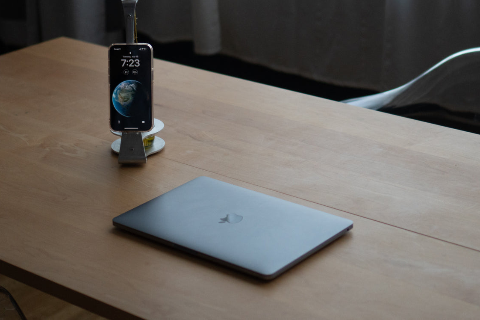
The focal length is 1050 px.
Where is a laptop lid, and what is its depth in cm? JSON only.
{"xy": [234, 226], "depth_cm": 157.9}
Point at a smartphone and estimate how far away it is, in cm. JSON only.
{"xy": [131, 87], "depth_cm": 179.5}
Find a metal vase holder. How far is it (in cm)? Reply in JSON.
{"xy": [136, 139], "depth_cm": 180.0}
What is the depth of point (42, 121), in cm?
195.1
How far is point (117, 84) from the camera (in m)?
1.797
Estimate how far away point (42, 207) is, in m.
1.651
